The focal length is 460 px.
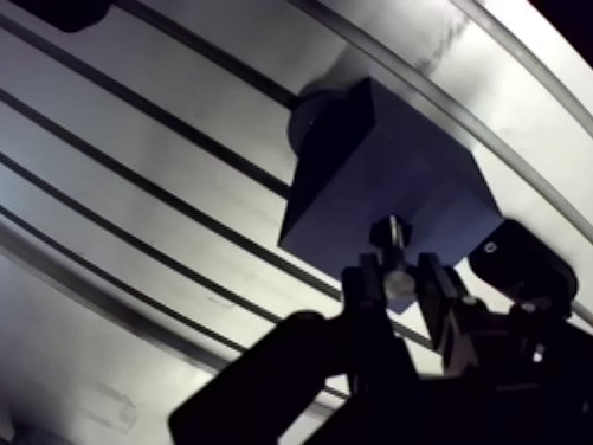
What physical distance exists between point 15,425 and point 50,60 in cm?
55.1

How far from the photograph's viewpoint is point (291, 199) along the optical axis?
22.5 cm

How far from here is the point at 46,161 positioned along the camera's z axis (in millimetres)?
280

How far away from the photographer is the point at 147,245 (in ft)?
1.043

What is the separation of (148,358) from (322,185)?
261 mm

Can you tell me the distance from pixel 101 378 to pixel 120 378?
0.96 inches

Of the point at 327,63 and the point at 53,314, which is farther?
the point at 53,314

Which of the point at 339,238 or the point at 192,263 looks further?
the point at 192,263

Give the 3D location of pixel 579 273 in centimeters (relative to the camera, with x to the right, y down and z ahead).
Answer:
(20.6, 3.7, 28.4)

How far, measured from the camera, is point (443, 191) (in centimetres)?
18.4

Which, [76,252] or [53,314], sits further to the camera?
[53,314]

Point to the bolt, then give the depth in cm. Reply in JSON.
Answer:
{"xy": [387, 234], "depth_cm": 19.2}

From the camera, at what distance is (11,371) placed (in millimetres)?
430

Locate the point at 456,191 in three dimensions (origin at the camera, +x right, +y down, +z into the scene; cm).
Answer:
(6.7, -1.3, 18.3)

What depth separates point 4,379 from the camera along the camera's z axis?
0.446m

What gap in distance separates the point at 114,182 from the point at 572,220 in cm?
31.0

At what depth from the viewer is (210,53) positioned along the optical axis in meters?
0.237

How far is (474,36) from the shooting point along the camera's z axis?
0.681ft
